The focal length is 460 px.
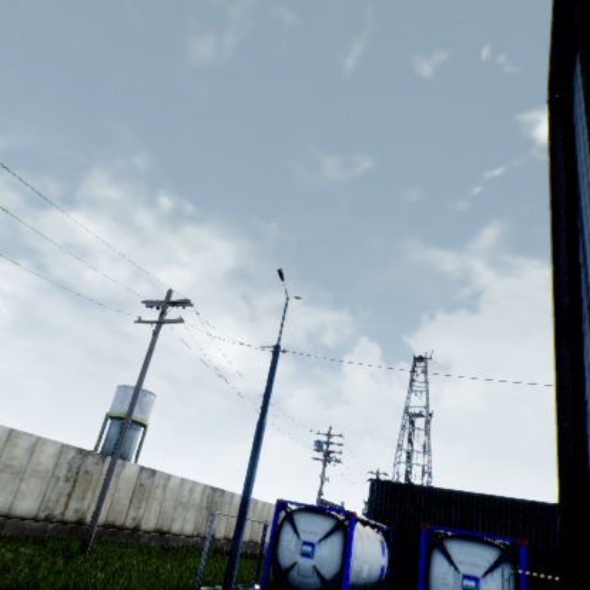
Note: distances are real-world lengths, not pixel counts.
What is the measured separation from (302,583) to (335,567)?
1233 millimetres

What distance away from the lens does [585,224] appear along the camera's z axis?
25.7 ft

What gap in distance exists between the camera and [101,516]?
64.7 ft

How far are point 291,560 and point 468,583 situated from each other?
18.5 feet

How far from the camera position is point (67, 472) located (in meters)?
18.3

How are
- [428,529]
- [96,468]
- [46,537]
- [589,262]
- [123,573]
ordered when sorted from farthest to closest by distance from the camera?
1. [96,468]
2. [46,537]
3. [428,529]
4. [123,573]
5. [589,262]

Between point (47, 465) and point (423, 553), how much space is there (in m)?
14.3

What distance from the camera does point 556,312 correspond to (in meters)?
8.76

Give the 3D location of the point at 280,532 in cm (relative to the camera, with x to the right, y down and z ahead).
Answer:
(-54, 848, 1569)

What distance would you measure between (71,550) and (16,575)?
5.19 m

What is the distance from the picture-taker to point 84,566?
12207 millimetres

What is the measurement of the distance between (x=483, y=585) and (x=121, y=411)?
4050 centimetres

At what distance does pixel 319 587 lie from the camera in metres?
14.3

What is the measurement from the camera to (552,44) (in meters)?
9.61

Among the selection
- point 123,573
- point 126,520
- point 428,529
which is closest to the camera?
point 123,573

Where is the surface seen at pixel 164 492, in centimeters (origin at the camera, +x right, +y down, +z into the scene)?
(-694, 1054, 2356)

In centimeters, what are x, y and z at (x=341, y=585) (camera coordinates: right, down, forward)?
(150, 946, 1423)

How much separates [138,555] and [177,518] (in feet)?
26.5

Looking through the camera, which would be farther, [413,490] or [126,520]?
[413,490]

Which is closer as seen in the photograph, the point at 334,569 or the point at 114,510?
the point at 334,569

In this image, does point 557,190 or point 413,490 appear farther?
point 413,490

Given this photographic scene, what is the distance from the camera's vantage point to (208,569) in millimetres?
16520

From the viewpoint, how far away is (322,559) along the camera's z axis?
14.6 meters
